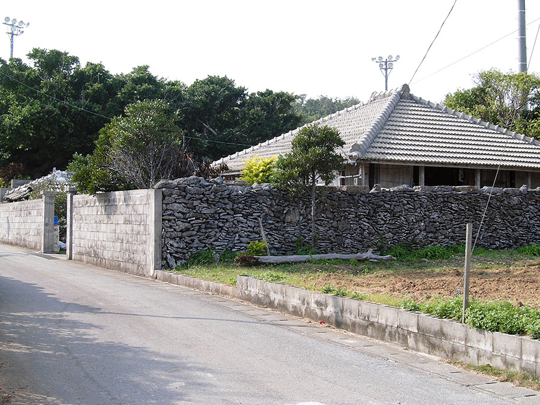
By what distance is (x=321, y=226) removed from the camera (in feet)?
56.8

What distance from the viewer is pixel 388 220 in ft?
58.5

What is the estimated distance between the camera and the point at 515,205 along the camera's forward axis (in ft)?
63.0

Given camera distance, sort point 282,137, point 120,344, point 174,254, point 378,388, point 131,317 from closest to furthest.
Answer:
point 378,388 < point 120,344 < point 131,317 < point 174,254 < point 282,137

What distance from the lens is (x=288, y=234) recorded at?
55.8ft

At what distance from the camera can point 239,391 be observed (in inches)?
231

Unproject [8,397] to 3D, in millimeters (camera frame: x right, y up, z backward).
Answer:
(-2675, -1996, -5676)

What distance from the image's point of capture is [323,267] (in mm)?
14680

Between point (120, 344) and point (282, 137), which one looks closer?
point (120, 344)

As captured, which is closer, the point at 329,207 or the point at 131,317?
the point at 131,317

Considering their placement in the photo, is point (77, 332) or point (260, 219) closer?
point (77, 332)

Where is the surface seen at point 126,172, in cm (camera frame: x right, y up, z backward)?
(-479, 100, -1856)

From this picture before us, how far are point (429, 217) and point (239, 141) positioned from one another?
91.5 ft

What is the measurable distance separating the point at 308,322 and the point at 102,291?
17.8ft

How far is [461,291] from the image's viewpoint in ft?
33.2

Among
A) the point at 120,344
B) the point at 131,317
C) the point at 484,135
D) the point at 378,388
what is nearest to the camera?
the point at 378,388

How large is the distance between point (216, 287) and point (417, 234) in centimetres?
793

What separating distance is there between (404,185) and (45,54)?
34215 millimetres

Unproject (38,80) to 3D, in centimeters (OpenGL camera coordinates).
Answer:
(-1736, 916, -4150)

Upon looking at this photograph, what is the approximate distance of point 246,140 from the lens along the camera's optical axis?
44.8 m

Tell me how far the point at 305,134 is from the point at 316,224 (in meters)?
2.86

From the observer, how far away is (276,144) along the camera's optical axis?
2681 cm

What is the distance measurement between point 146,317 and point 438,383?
5423mm
